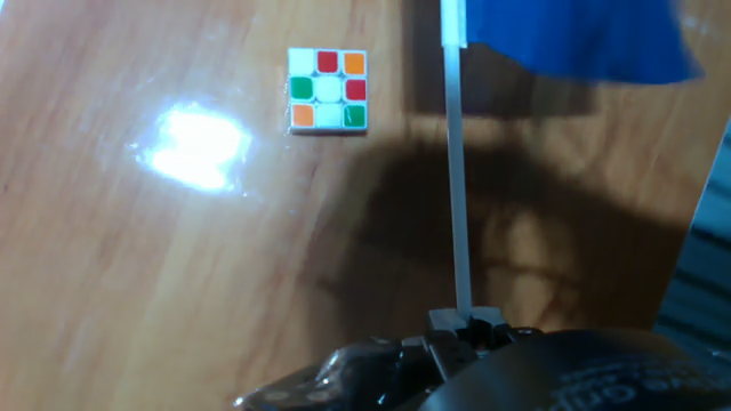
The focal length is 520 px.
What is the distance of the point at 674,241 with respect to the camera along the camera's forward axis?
49.5cm

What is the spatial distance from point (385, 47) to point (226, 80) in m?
0.130

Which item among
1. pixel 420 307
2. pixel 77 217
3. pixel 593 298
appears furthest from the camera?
pixel 593 298

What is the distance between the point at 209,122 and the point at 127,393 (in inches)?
8.72

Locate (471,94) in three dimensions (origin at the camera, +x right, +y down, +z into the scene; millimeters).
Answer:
(84, -98, 443)

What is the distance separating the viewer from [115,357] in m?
0.403

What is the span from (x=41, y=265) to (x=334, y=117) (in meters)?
0.245

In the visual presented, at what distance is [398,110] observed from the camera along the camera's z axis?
43.2 cm

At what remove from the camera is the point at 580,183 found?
1.543ft

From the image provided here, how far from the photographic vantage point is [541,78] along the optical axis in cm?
45.4

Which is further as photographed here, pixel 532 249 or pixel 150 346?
pixel 532 249

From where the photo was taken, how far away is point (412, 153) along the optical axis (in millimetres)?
438

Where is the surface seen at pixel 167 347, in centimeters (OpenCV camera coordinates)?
(-16.2, 11.0, 41.0)

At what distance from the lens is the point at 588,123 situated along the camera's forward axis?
0.467 m

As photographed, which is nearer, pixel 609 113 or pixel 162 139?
pixel 162 139

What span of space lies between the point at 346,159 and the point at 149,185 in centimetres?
15.4

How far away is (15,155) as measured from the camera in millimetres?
378

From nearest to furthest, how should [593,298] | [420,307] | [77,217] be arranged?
1. [77,217]
2. [420,307]
3. [593,298]

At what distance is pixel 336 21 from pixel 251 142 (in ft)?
0.389

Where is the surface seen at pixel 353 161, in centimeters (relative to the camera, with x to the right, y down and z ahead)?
(-1.6, -3.9, 42.8)

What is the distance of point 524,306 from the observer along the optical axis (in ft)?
1.539

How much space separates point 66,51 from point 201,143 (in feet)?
0.372
